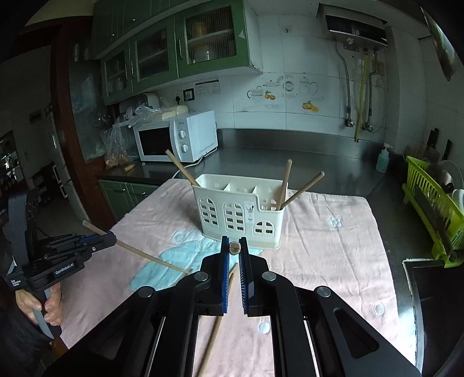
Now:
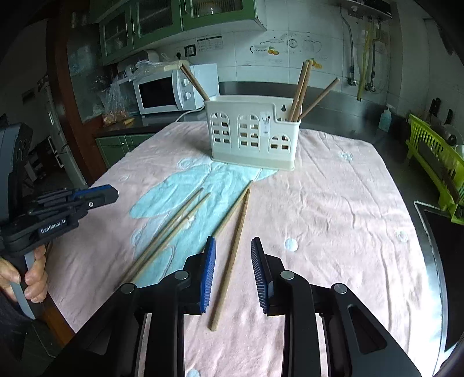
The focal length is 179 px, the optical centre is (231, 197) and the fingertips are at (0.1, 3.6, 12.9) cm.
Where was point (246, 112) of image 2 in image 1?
[230, 200]
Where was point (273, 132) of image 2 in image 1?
[257, 219]
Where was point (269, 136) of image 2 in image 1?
[254, 222]
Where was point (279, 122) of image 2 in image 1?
[262, 211]
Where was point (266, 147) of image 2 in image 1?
[251, 231]
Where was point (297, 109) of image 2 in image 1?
[283, 193]
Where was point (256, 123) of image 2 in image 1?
[240, 211]
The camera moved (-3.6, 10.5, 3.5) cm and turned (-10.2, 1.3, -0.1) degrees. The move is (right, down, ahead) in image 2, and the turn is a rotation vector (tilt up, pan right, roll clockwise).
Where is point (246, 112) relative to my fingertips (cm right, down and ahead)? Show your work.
Same point in image 1: (230, 200)
Lens distortion: too large to triangulate
Depth ≈ 30.7 cm
Right of the camera ≈ 2.8 cm
Down from the camera ≈ -16.0 cm
From the fingertips = (right, down, depth) - fingertips = (2.8, -16.0, 30.7) - (0.1, 3.6, 12.9) = (2.7, -19.6, 17.8) cm
Would the fingertips close on that exact spot? no
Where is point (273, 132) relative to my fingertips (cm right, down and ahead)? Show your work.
Same point in image 1: (257, 219)
Lens distortion: too large to triangulate
Depth ≈ 32.0 cm
Right of the camera ≈ 8.1 cm
Down from the camera ≈ -12.5 cm
From the fingertips = (right, down, depth) - fingertips = (8.1, -12.5, 32.0) - (0.1, 3.6, 12.9) = (8.0, -16.1, 19.1) cm
Would the fingertips close on that exact spot? no
